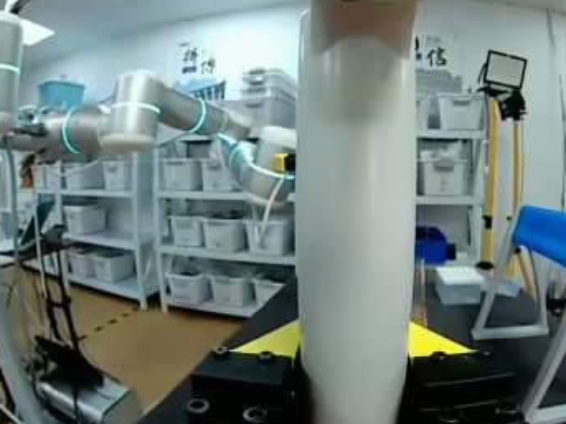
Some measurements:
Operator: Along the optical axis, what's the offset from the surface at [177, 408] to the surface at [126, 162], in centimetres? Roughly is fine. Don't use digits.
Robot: Two hundred twenty-three centimetres.
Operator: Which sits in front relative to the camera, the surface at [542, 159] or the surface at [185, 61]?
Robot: The surface at [542, 159].
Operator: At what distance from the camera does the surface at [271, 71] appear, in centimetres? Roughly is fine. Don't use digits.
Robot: Two hundred twenty-two centimetres.
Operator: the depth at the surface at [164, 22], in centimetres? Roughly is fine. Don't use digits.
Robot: Three hundred six centimetres.
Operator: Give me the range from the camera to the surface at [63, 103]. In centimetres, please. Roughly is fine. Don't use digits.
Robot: Two hundred ninety-three centimetres.
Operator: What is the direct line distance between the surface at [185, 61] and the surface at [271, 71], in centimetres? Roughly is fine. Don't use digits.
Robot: One hundred twenty-seven centimetres.
